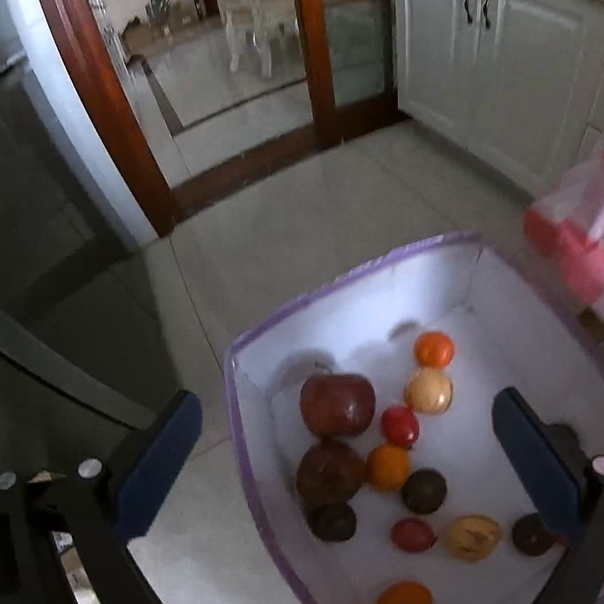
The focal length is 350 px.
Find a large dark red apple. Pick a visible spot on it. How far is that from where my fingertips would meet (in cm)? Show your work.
Where the fingertips would meet: pixel (347, 386), depth: about 13.1 cm
Large dark red apple: pixel (336, 405), depth: about 26.6 cm
Ahead = object depth - fingertip depth = 26.6 - 13.1 = 13.5 cm
Right of the fingertips: about -0.9 cm
Down from the fingertips: about 5.2 cm
Straight-line distance = sqrt(ahead^2 + right^2 + down^2) = sqrt(13.5^2 + (-0.9)^2 + 5.2^2) = 14.5 cm
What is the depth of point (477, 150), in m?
1.057
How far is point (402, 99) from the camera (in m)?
1.241
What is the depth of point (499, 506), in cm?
25.0
